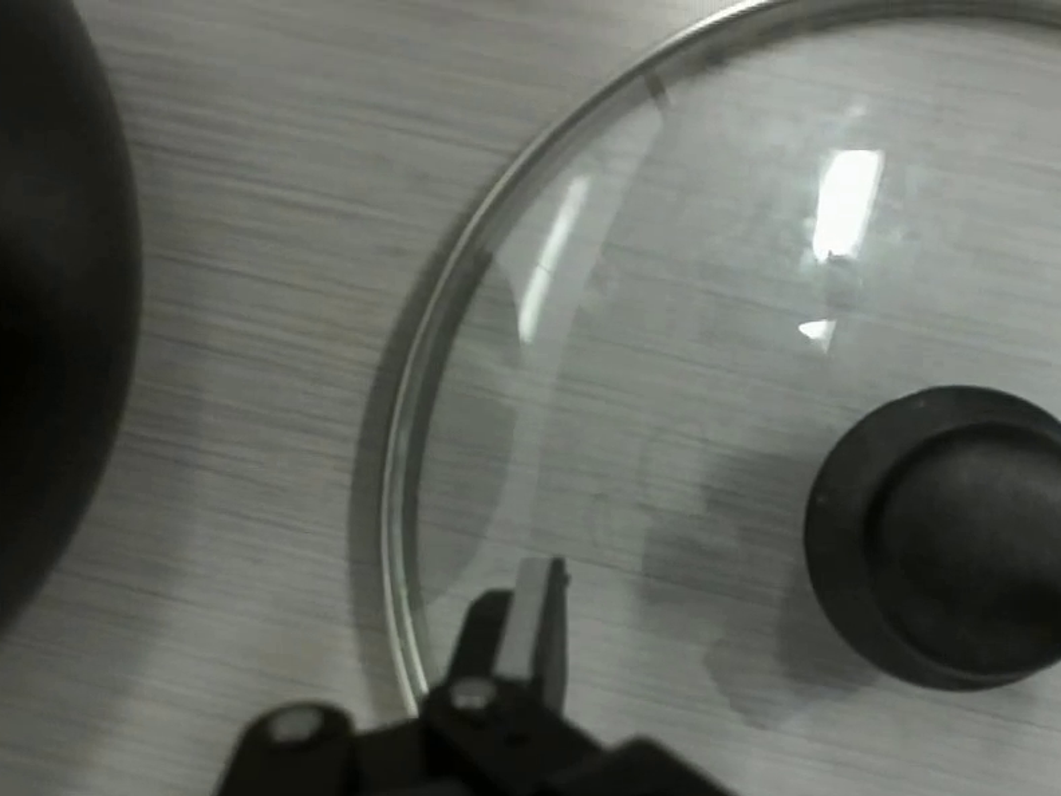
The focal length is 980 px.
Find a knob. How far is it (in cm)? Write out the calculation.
Position in the image: (986, 550)
Opposite edges: (892, 400), (1030, 676)
Size in the image = √((1030 − 892)² + (676 − 400)²) = 309 px
Physical size ≈ 5.7 cm
Distance from the camera = focal length × physical size ÷ size in the image = 980 × 5.7 ÷ 309 = 18.1 cm
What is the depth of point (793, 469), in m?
0.23
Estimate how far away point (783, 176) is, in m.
0.23
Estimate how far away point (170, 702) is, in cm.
24.4
